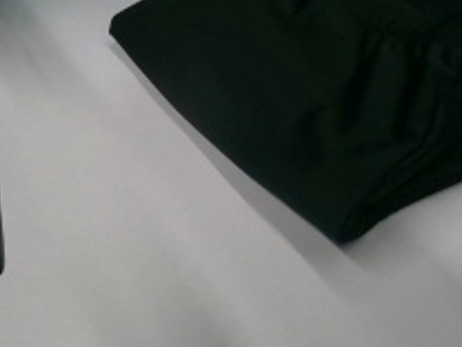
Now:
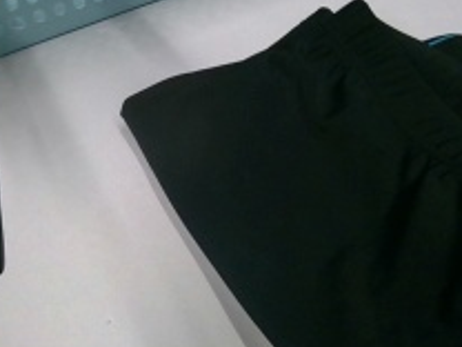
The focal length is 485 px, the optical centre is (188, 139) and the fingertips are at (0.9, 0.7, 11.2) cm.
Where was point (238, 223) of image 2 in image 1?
[222, 98]
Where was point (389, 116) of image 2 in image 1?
[347, 8]
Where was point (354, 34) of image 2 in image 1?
out of view
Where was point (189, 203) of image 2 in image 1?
[176, 91]
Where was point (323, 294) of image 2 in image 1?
[298, 138]
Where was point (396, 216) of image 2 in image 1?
[357, 80]
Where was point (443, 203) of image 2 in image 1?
[395, 63]
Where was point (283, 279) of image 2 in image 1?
[264, 133]
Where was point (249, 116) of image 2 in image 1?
[226, 19]
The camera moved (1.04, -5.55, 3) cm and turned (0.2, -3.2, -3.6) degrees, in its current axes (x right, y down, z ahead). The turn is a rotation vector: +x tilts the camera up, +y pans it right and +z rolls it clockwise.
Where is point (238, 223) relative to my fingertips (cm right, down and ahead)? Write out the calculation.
Same point in image 1: (222, 98)
Lens distortion: small
Corrected for the turn = (222, 98) rotated by (-0.2, 3.2, 3.6) degrees = (252, 103)
Disparity in y = 103 - 223 = -120 px
Pixels from centre = 103 - 139 = -36 px
Depth = (focal length * move down - pixels from centre * move ahead) / disparity = (485 * (-5.55) - (-36) * 3) / (-120) = (-2691.75 - (-108)) / (-120) = -2583.75 / (-120) = 21.5 cm
Right of the camera = (x - centre x) * depth / focal length = (238 - 188) * 21.5 / 485 = 2.2 cm
Down from the camera = (y - centre y) * depth / focal length = (223 - 139) * 21.5 / 485 = 3.7 cm
Offset = (right, down, depth) - fingertips = (2.2, 3.7, 21.5) - (0.9, 0.7, 11.2) = (1.3, 3.0, 10.3) cm
If I closed now, would that point be between the fingertips? no
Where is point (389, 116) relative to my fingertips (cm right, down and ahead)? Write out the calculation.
Same point in image 1: (347, 8)
Lens distortion: small
Corrected for the turn = (347, 8) rotated by (-0.2, 3.2, 3.6) degrees = (386, 18)
Disparity in y = 18 - 116 = -98 px
Pixels from centre = 18 - 139 = -121 px
Depth = (focal length * move down - pixels from centre * move ahead) / disparity = (485 * (-5.55) - (-121) * 3) / (-98) = (-2691.75 - (-363)) / (-98) = -2328.75 / (-98) = 23.8 cm
Right of the camera = (x - centre x) * depth / focal length = (389 - 188) * 23.8 / 485 = 9.9 cm
Down from the camera = (y - centre y) * depth / focal length = (116 - 139) * 23.8 / 485 = -1.1 cm
Offset = (right, down, depth) - fingertips = (9.9, -1.1, 23.8) - (0.9, 0.7, 11.2) = (9.0, -1.8, 12.6) cm
If I closed now, would that point be between the fingertips? no
